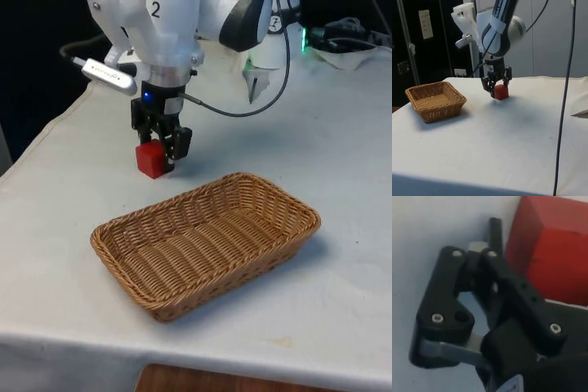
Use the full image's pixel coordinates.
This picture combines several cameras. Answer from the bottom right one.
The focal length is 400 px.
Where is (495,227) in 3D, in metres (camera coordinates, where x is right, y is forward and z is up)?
(0.003, 0.248, 0.041)

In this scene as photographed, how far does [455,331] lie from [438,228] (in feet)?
0.39

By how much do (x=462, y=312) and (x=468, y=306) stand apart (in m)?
0.15

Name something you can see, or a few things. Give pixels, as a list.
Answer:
- cube (562, 257)

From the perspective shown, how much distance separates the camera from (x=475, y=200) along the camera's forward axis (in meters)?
0.25

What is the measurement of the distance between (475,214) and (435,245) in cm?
3.3

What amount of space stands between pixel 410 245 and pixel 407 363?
10.6 cm

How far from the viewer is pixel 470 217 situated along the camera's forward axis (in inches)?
9.93

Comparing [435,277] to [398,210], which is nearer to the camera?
[435,277]

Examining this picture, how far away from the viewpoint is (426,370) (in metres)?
0.33

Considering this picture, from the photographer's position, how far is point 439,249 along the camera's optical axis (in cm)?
26.1

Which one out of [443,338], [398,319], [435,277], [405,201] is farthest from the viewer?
[398,319]

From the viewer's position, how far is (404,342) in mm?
304

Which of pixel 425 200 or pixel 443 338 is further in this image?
pixel 425 200

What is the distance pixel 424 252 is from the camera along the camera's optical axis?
0.26 meters

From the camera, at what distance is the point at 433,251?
26.2 centimetres

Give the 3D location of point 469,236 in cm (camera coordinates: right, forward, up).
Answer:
(-1.3, 26.0, 3.7)

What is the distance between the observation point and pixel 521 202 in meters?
0.25
